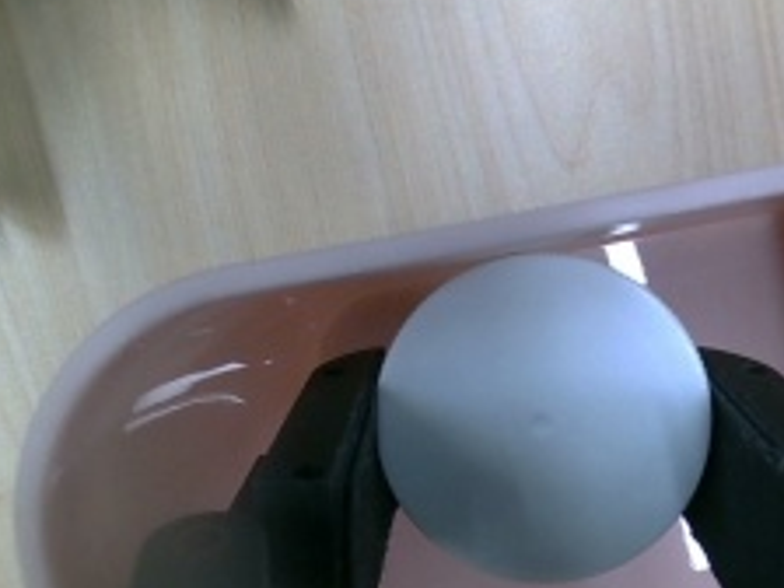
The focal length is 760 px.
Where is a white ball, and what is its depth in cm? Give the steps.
Pixel: (544, 425)
Edges: (379, 418), (708, 418)
Size in pixels = 708 - 379 = 329 px
Real size ~ 3.8 cm
Depth = focal length * real size / size in pixels = 760 * 3.8 / 329 = 8.8 cm
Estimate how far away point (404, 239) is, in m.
0.186
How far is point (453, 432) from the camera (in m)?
0.088
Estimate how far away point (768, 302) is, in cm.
19.8
